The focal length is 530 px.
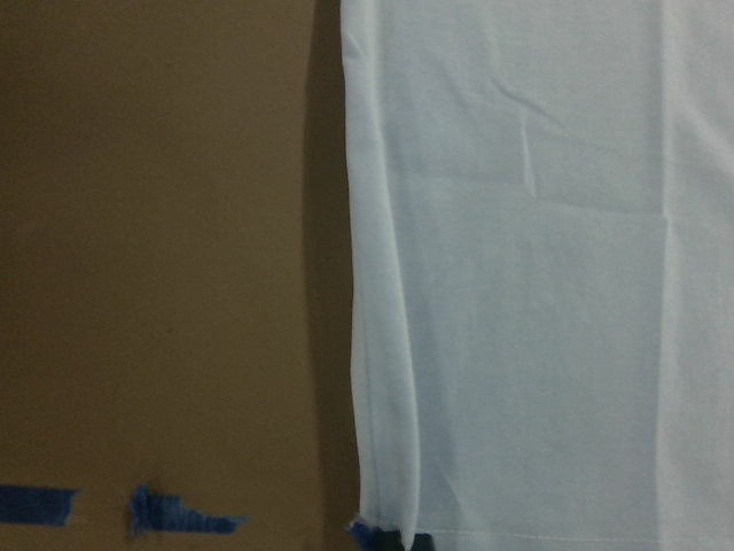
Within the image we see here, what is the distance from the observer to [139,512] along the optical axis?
0.155 metres

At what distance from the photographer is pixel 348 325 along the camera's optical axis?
176 millimetres

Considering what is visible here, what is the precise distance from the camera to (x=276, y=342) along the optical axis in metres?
0.170

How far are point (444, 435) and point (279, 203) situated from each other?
0.312 feet

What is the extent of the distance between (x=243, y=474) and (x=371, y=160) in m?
0.110

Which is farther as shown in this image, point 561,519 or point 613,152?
point 613,152

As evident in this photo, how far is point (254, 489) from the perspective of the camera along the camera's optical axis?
164 mm

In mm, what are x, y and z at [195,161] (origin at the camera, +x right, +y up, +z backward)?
(-55, 37, -170)

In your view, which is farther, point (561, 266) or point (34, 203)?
point (561, 266)

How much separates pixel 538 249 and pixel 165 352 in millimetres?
133

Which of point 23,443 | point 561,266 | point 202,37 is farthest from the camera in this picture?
point 561,266

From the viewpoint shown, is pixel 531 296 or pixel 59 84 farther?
pixel 531 296

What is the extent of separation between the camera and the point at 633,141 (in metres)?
0.211

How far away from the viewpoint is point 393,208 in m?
0.184

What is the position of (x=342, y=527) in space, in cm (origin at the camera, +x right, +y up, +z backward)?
(-0.8, -7.8, -16.8)

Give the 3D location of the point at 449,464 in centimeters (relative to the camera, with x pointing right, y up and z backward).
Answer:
(2.7, -6.2, -17.9)

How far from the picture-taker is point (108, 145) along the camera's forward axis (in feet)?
0.540

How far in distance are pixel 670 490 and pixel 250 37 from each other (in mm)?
222

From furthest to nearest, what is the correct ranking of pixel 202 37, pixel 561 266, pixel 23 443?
pixel 561 266
pixel 202 37
pixel 23 443

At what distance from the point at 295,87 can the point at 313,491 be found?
0.132 m

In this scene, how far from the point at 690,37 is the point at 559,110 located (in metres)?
0.076

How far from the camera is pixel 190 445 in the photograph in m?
0.161

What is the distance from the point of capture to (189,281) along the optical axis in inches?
6.54
